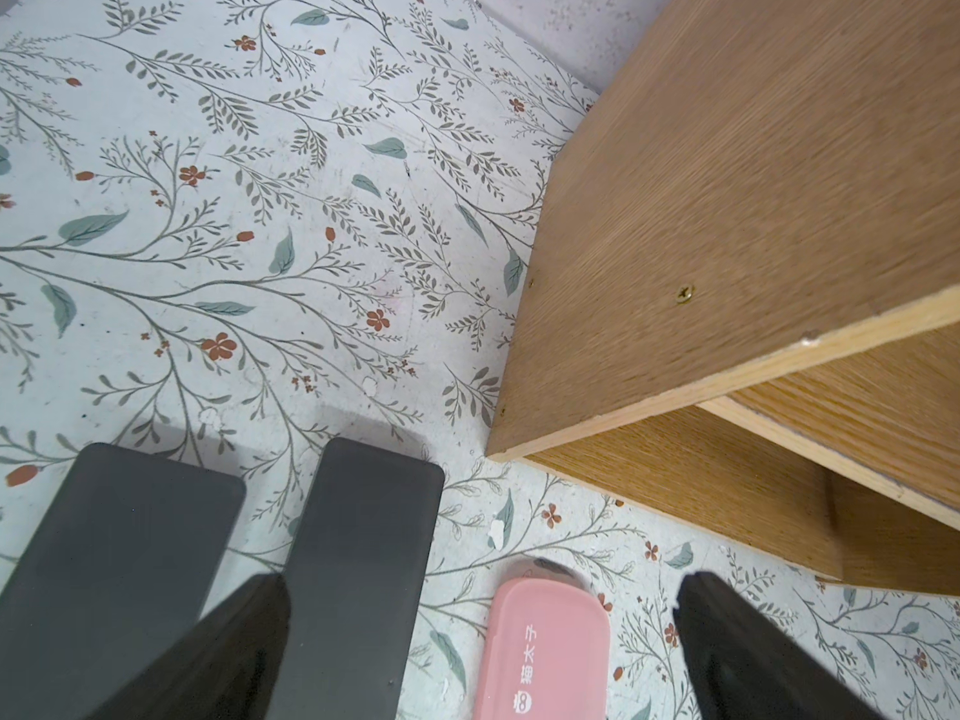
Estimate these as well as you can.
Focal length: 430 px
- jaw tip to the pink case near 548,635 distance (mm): 186
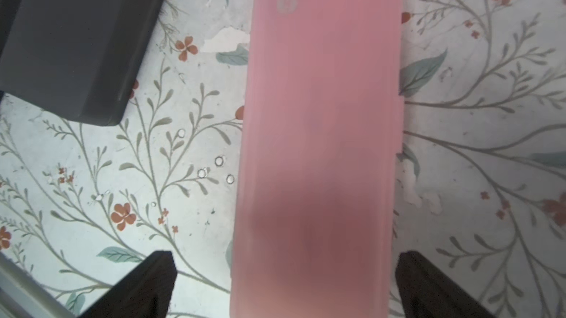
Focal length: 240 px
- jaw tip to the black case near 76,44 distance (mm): 159
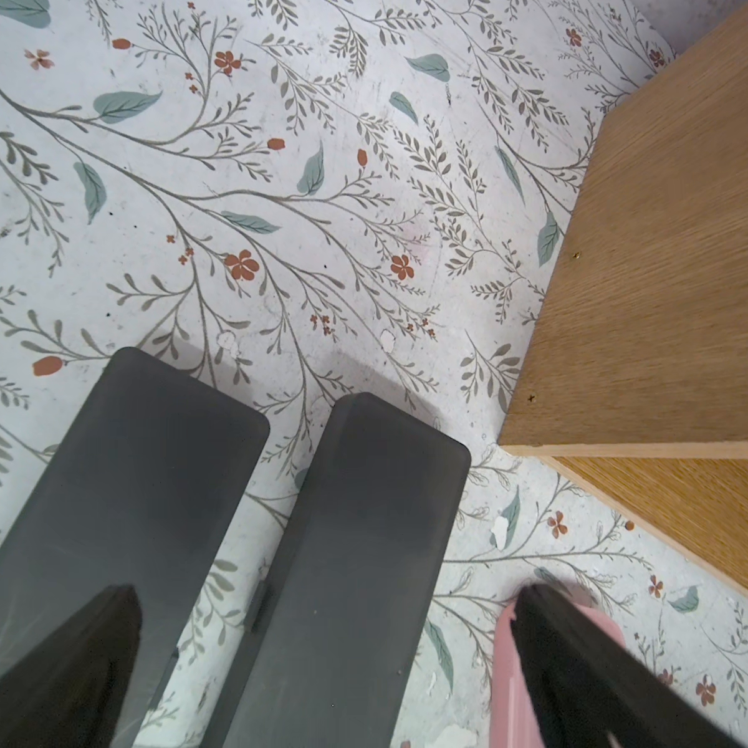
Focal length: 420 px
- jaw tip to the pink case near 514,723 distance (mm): 176
